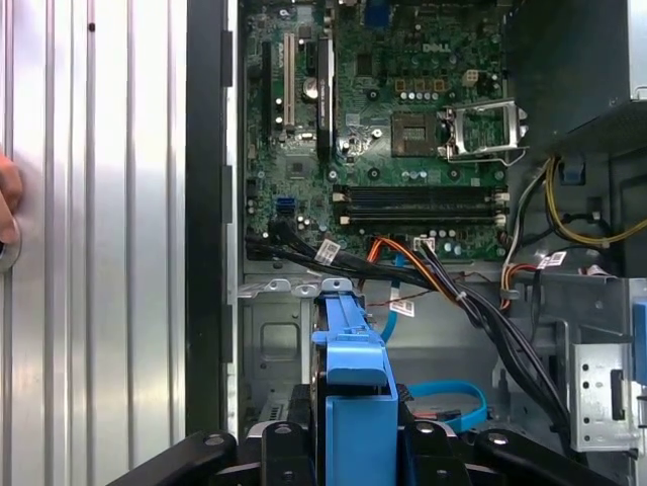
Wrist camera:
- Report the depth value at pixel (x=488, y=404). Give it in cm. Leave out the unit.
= 38.8
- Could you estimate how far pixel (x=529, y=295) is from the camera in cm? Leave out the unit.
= 33.3
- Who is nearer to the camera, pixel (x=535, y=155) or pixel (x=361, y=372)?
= pixel (x=361, y=372)
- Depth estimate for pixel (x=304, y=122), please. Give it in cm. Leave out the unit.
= 37.5
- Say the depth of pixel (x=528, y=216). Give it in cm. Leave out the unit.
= 38.4
